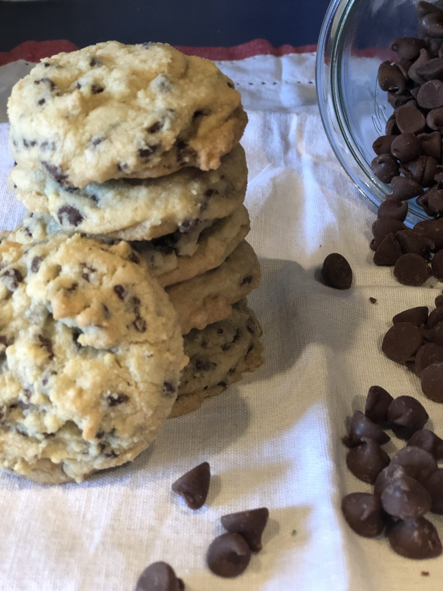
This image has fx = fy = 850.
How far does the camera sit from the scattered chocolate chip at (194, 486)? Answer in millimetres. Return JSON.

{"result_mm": 223}

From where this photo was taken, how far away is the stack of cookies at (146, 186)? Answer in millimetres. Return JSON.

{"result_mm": 214}

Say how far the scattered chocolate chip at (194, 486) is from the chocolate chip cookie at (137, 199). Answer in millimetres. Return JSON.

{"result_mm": 76}

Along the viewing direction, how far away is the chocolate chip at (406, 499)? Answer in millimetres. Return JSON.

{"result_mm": 213}

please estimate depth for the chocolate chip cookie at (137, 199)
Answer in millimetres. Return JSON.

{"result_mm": 212}

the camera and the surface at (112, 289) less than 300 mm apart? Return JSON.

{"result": true}

